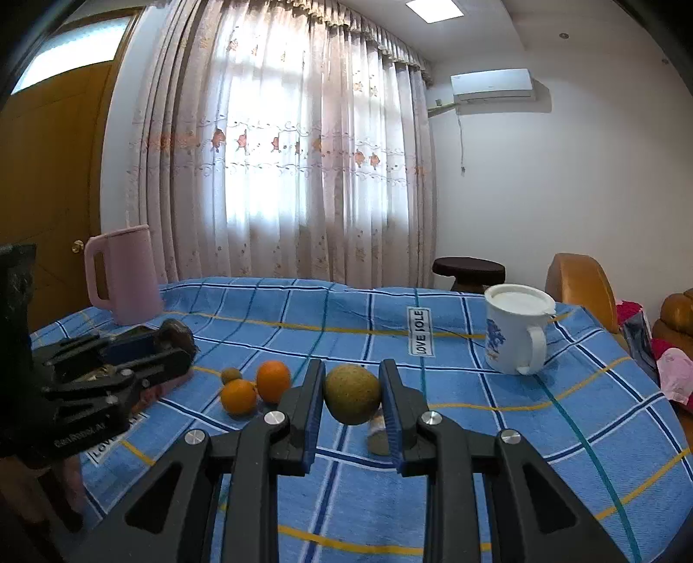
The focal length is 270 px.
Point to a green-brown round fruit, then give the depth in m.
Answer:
[352,394], 0.103 m

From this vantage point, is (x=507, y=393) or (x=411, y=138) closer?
(x=507, y=393)

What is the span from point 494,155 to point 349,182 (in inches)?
56.98

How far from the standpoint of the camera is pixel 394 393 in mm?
90

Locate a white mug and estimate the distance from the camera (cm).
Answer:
[515, 336], 27.0 cm

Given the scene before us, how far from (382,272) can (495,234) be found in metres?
1.118

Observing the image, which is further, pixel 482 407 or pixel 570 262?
pixel 570 262

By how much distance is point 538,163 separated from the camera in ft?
5.339

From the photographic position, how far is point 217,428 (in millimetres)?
217

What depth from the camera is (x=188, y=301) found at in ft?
1.732

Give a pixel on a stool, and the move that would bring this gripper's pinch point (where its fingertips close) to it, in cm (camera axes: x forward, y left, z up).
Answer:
[468, 268], offset (171.9, -89.5, 26.2)

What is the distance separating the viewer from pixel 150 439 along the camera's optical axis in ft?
0.593

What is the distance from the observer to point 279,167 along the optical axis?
1.294 m

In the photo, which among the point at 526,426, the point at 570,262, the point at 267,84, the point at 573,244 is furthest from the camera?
the point at 573,244

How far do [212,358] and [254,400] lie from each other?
0.142 meters

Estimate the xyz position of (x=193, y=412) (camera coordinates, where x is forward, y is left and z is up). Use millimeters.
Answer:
(231, 167, -123)

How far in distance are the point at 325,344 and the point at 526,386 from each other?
286 millimetres

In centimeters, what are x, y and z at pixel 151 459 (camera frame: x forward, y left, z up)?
(15.7, 18.1, -14.7)

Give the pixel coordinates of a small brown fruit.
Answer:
[230,374]

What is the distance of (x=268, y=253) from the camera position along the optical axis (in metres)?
1.370

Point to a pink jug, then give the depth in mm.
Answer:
(124, 276), 424 mm

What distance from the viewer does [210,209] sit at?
108.0 cm
